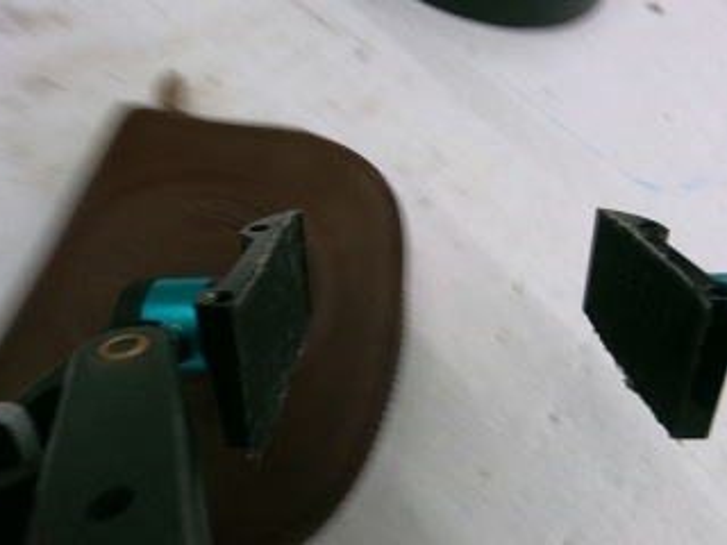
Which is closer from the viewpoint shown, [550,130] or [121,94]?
[121,94]

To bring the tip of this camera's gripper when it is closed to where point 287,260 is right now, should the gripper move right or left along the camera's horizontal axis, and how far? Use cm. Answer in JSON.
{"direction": "left", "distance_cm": 3.4}

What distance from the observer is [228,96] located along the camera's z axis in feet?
0.575

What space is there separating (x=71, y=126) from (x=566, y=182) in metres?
0.170

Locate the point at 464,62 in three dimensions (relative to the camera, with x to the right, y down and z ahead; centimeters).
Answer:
(4.3, -8.9, 20.5)

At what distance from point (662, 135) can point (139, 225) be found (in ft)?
0.688

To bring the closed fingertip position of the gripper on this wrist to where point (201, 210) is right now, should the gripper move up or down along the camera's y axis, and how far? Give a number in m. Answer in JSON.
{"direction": "up", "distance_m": 0.024}

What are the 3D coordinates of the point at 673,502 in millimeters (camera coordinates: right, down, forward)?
(90, 67, 135)

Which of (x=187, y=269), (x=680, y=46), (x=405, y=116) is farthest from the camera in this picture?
(x=680, y=46)

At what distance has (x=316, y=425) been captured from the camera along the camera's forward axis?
0.128 m

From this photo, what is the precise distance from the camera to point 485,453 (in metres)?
0.133

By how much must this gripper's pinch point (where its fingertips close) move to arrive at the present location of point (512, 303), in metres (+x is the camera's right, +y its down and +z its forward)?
(0.029, 0.004, 0.045)

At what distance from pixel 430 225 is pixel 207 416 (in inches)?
3.60

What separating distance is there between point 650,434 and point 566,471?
0.032 metres

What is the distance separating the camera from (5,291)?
0.134m

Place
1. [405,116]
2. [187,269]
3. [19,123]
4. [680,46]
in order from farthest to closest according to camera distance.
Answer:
[680,46] > [405,116] > [19,123] > [187,269]

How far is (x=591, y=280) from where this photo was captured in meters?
0.109

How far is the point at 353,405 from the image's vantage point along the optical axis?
13.3 centimetres

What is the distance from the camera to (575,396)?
0.476 feet

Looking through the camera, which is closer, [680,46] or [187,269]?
[187,269]

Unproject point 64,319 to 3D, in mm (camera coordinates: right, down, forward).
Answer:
(-67, 10, 117)

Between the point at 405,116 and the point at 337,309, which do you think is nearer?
the point at 337,309

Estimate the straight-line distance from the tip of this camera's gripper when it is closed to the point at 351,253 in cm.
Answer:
4.6

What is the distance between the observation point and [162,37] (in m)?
0.183

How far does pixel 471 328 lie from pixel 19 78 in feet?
0.531

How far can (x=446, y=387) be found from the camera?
0.461ft

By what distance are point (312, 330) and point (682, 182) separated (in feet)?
0.551
